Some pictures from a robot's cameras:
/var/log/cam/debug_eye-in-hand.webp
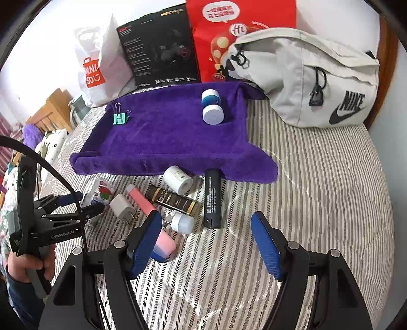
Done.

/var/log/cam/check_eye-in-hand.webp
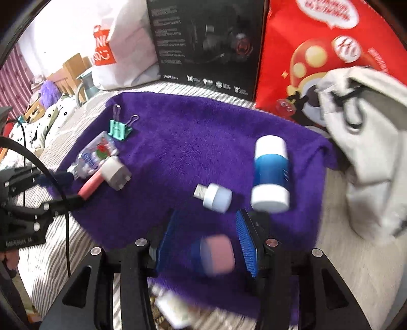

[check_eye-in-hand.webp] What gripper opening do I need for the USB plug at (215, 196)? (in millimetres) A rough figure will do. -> About 24 millimeters
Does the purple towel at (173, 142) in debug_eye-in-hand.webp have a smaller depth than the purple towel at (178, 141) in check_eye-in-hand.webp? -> Nope
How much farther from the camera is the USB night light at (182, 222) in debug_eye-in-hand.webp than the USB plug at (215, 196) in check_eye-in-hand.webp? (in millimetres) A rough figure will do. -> 33 millimeters
